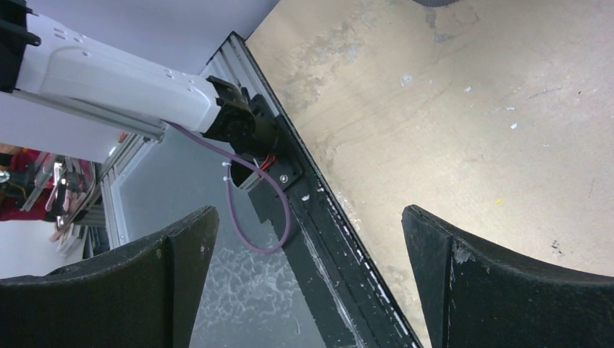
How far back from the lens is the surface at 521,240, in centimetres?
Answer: Maybe 32.6 cm.
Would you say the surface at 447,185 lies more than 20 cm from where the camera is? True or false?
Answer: True
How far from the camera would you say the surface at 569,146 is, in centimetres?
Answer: The camera is 31.8 cm from the surface at 569,146.
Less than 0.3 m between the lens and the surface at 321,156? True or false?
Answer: False
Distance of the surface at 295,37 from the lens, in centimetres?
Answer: Estimated at 57.5 cm.
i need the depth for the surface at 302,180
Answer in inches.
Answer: I'd say 19.6 in.
